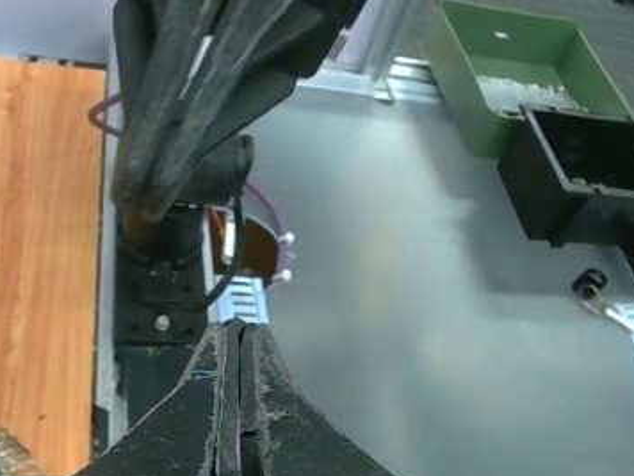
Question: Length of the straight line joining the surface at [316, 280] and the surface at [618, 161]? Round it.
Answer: It's about 38 cm.

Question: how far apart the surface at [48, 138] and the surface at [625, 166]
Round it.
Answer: That's roughly 58 cm.

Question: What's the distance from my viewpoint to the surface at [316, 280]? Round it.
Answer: It's roughly 65 cm from the lens.

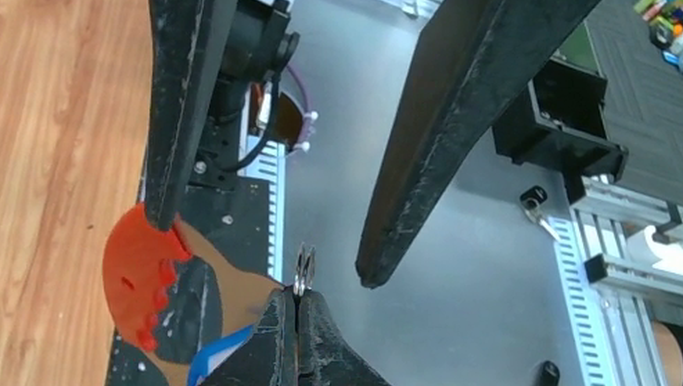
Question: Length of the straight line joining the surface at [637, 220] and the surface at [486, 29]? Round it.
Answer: It's about 77 cm.

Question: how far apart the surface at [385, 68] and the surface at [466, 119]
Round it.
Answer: That's roughly 63 cm.

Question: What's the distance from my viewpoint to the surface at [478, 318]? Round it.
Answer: It's roughly 60 cm from the lens.

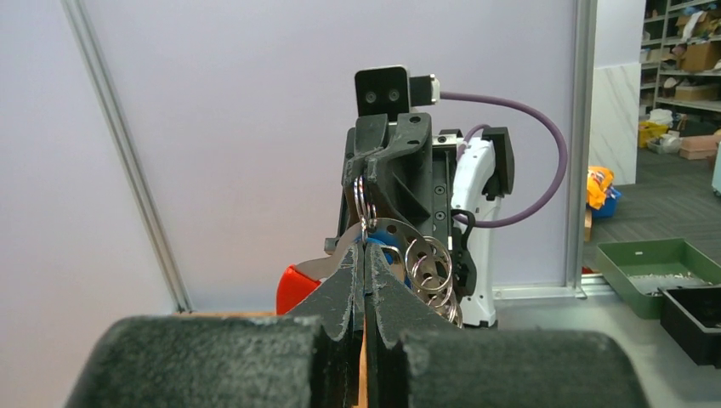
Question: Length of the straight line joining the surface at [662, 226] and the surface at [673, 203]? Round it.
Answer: It's about 53 cm.

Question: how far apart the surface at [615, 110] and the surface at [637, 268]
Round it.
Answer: That's roughly 315 cm.

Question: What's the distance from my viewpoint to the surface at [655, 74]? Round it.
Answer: It's roughly 484 cm from the lens.

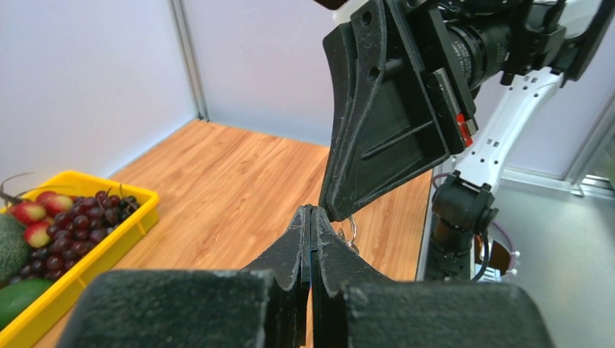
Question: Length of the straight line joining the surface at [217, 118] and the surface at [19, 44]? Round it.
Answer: It's about 52 cm.

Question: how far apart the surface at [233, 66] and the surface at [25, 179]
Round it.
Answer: That's roughly 54 cm.

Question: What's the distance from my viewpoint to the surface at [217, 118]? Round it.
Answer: It's roughly 102 cm from the lens.

